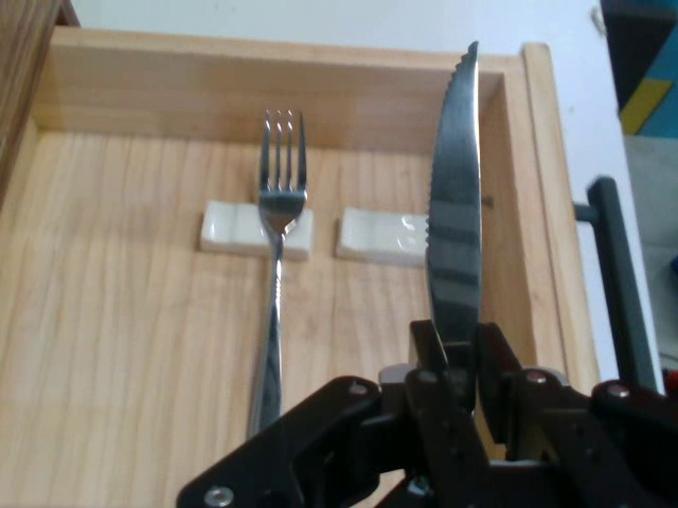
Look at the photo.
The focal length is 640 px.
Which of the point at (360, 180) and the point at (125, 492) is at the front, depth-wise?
The point at (125, 492)
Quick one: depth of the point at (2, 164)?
Approx. 40 cm
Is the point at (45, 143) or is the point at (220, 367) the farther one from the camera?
The point at (45, 143)
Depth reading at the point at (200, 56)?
Approx. 41 cm
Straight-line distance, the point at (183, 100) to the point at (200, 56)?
Approx. 5 cm
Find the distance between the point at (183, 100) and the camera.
Approx. 45 cm
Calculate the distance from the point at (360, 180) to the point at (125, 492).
Approx. 26 cm
